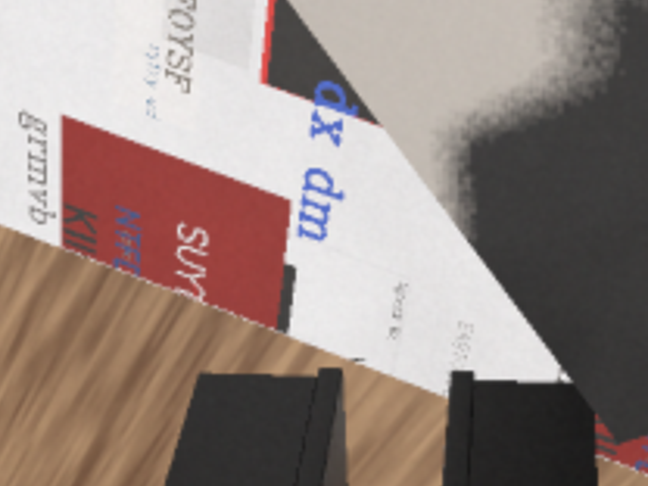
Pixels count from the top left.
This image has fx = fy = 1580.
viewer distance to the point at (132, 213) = 21 centimetres
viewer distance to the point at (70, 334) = 26 centimetres
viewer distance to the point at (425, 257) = 20 centimetres
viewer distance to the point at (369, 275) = 20 centimetres
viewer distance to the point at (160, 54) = 20 centimetres
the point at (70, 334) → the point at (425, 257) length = 8 centimetres
